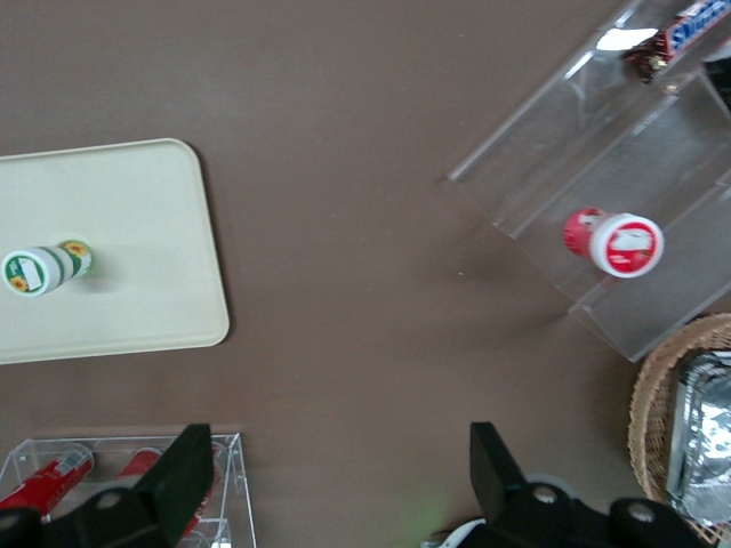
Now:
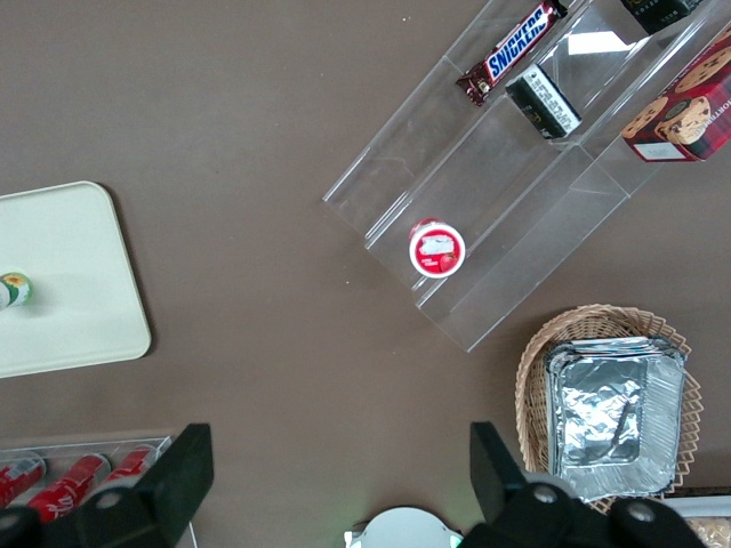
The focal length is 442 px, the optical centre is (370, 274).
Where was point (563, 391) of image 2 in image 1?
[702, 405]
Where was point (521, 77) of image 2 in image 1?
out of view
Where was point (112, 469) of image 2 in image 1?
hidden
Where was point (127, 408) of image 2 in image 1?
[193, 399]
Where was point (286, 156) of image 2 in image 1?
[409, 127]
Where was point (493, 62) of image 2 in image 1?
[677, 33]
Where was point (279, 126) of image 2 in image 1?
[405, 90]
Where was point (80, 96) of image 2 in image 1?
[172, 38]
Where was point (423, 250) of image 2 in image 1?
[615, 245]
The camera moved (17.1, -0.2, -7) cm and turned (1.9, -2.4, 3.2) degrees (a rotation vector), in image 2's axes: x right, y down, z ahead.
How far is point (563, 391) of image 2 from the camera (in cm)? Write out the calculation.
Same point in image 1: (702, 405)
Lens distortion: small
Corrected for the turn = (702, 405) rotated by (-1.9, 2.4, -3.2) degrees = (743, 406)
Shift in x = 743 - 563 = 180 px
Pixels from centre = 743 - 370 = 373 px
Depth = (focal length * move right - pixels from centre * move ahead) / shift = (442 * 17.1 - 373 * (-7)) / 180 = (7558.2 - (-2611)) / 180 = 10169.2 / 180 = 56.5 cm
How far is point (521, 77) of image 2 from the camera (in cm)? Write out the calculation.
Same point in image 1: out of view, so can't triangulate
Depth by eye ~ 42.4 cm
